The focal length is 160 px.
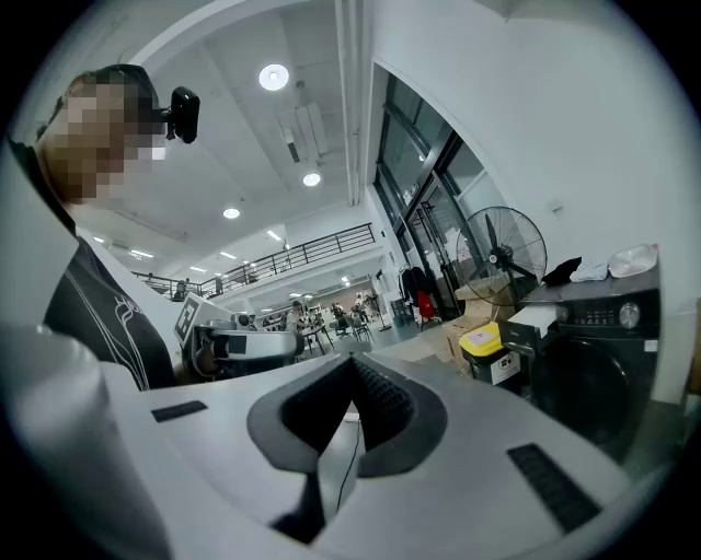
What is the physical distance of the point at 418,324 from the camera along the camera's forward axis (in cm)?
365.9

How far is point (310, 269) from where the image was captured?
5918 millimetres

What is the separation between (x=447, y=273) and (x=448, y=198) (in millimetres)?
1411

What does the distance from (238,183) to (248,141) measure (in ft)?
4.501

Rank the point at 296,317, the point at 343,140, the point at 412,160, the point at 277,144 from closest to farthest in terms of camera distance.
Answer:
the point at 412,160, the point at 277,144, the point at 343,140, the point at 296,317

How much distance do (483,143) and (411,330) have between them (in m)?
3.888

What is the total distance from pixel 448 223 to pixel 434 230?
1.300ft

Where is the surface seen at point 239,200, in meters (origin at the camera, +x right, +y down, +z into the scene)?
(-3.629, -2.378, 4.434)

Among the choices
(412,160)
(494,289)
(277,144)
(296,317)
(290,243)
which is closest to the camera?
(494,289)

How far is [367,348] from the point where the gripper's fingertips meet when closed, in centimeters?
427.8

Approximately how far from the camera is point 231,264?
232.68 inches

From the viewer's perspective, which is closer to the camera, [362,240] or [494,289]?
[494,289]

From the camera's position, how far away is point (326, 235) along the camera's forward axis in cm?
604.9

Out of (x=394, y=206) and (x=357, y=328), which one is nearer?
(x=394, y=206)

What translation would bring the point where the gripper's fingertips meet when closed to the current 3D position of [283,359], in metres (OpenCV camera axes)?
(-0.064, 0.034, 0.044)

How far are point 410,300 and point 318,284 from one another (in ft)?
11.160

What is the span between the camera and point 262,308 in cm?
578.1

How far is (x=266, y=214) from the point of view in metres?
5.448

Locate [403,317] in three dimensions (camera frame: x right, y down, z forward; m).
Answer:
(1.467, 1.238, 4.492)

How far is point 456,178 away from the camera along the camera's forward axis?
2.021m

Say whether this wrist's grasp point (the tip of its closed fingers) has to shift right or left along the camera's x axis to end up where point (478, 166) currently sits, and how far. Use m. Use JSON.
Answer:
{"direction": "right", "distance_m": 1.574}

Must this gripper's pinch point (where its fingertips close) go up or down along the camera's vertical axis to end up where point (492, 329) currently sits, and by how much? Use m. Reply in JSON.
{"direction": "down", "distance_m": 0.363}

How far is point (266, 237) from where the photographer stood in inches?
234.87

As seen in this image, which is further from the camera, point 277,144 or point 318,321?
point 318,321

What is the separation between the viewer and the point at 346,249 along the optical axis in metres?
5.967

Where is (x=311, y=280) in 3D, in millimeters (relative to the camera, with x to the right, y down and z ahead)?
(-1482, 225, 5912)

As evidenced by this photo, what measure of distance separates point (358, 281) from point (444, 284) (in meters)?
3.172
